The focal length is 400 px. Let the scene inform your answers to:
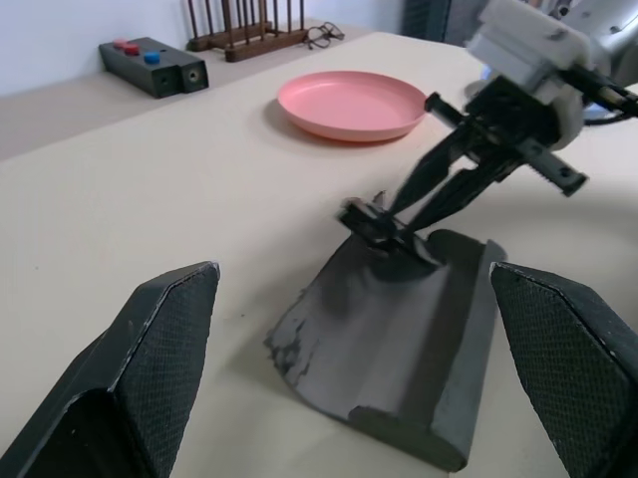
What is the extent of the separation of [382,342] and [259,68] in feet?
1.832

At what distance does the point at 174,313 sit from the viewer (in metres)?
0.076

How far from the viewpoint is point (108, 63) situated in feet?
1.978

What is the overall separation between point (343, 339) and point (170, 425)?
0.170 metres

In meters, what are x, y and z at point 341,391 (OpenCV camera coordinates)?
(0.012, 0.080, 0.209)

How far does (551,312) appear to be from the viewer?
0.076 m

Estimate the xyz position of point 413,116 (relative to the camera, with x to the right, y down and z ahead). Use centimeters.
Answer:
(11.6, -15.7, 48.7)

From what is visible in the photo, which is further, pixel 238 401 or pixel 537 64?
pixel 238 401

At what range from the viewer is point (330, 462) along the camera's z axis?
0.598 ft

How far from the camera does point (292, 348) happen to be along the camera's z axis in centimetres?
22.7

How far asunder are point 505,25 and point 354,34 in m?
0.742

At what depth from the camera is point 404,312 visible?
0.812 feet

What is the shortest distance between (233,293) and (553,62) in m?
0.213

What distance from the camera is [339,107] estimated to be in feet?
1.662

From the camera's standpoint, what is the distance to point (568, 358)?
71 mm

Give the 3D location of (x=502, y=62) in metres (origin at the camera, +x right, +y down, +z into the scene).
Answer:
(0.083, -0.082, 0.176)

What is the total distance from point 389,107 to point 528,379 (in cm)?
48.4

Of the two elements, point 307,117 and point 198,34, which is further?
point 198,34

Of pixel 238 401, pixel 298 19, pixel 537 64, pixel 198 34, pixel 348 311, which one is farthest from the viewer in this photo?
pixel 298 19

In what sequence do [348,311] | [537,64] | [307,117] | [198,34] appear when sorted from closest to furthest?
[537,64]
[348,311]
[307,117]
[198,34]

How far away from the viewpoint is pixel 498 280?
0.098 meters

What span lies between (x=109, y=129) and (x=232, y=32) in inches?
15.99

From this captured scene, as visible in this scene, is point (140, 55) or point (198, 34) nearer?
point (140, 55)
